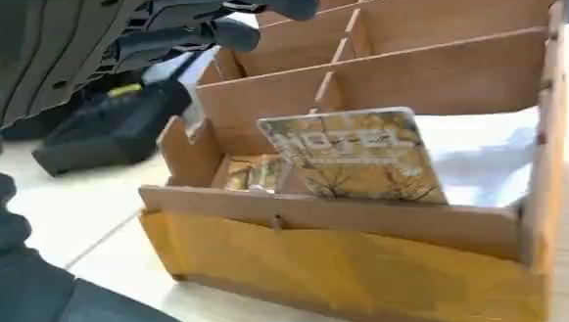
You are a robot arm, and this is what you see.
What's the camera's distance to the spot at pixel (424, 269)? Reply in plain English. 14.7cm.
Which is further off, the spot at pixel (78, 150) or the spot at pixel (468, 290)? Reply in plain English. The spot at pixel (78, 150), by depth.
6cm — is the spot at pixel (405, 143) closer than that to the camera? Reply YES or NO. NO
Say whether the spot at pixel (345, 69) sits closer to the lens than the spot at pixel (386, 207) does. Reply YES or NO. NO
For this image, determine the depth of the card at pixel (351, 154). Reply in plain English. 13.3cm, roughly.
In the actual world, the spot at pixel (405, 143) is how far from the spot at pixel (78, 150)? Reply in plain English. Somewhere around 46.5cm.
